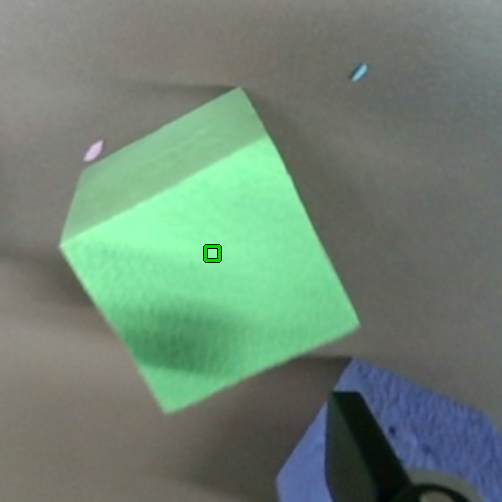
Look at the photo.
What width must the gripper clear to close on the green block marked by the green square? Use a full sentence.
The width across the green block marked by the green square works out to 5.9 centimeters.
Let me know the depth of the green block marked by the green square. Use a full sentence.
The green block marked by the green square is at a depth of 16.9 centimeters.
